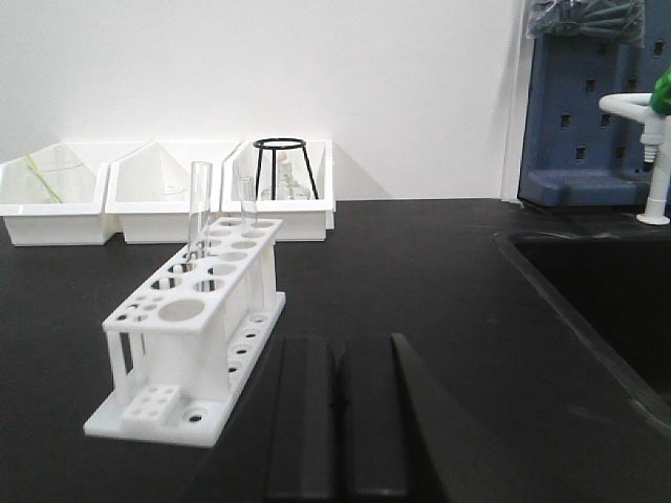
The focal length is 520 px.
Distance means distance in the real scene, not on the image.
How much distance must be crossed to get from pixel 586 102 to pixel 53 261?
84.9 centimetres

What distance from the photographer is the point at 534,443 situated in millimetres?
370

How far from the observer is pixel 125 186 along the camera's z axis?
0.750 m

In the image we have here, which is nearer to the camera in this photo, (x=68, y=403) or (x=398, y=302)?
(x=68, y=403)

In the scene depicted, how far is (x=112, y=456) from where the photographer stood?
361 millimetres

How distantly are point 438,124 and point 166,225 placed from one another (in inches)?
19.21

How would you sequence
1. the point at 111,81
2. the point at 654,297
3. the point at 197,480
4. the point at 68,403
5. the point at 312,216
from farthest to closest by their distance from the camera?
the point at 111,81
the point at 654,297
the point at 312,216
the point at 68,403
the point at 197,480

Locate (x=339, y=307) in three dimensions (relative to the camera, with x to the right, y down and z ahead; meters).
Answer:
(0.004, 0.079, 0.563)

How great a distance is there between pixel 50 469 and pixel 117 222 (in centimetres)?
47.5

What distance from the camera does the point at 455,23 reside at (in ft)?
2.802

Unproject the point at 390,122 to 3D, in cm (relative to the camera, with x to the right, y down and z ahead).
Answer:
(9.6, -19.7, 90.6)

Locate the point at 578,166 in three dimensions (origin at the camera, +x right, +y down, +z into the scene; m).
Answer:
(0.422, -0.121, 0.912)

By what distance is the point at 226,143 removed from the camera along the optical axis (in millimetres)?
906

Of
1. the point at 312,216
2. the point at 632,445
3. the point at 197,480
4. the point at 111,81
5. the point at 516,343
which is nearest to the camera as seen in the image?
the point at 197,480

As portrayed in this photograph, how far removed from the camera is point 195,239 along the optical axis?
445mm

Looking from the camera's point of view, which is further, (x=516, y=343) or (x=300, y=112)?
(x=300, y=112)

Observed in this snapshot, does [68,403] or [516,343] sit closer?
[68,403]

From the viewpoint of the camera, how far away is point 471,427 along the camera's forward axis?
0.262 ft

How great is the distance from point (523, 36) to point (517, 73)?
0.193 feet

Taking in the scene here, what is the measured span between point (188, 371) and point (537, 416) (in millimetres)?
264

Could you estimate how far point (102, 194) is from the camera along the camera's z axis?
71.6 cm

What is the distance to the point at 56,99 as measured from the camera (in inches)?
34.78

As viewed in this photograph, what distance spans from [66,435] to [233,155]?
472 mm
